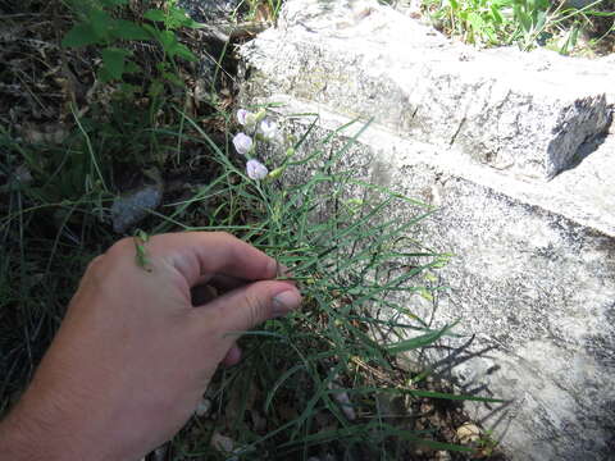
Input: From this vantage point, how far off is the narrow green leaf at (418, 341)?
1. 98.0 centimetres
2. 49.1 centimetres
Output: 2
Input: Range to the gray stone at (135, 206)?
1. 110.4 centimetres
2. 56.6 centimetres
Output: 2
